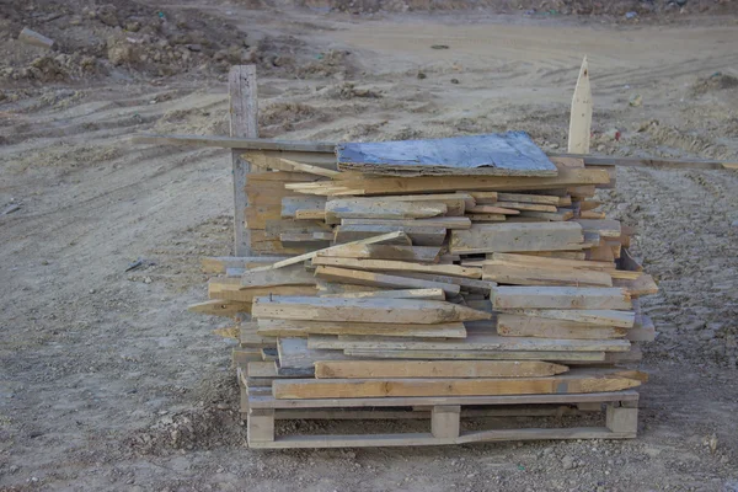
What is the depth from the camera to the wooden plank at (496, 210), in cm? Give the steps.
Opposite edges: (467, 210), (520, 212)
True size across the line of sight ≈ 34.8 cm
Size in the image = sqrt((520 - 467)^2 + (212 - 210)^2) = 53 px
Focal length ≈ 940 px
Distance = focal length * true size / size in the image = 940 * 34.8 / 53 = 617.2 cm
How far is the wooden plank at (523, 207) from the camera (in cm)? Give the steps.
Opposite edges: (497, 205), (557, 209)
True size across the line of sight ≈ 40.0 cm
Size in the image = sqrt((557 - 497)^2 + (209 - 205)^2) = 60 px
Distance = focal length * true size / size in the image = 940 * 40.0 / 60 = 626.7 cm
